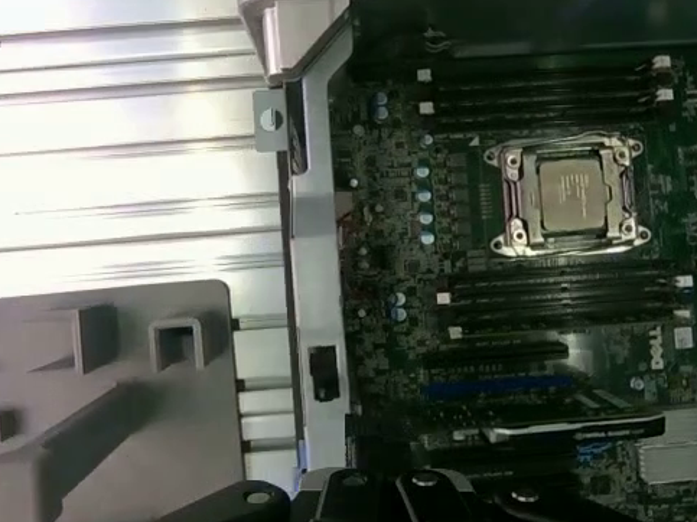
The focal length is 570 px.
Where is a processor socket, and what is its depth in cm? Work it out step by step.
Pixel: (567, 186)
Endpoints: (504, 199), (632, 190)
Size in pixels = sqrt((632 - 504)^2 + (199 - 190)^2) = 128 px
Actual size ≈ 8.2 cm
Distance from the camera = focal length * actual size / size in pixels = 570 * 8.2 / 128 = 36.5 cm
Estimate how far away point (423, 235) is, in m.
0.350
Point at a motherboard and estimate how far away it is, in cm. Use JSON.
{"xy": [564, 250], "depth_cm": 35.7}
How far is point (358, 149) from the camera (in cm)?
36.0
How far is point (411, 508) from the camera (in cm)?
11.1
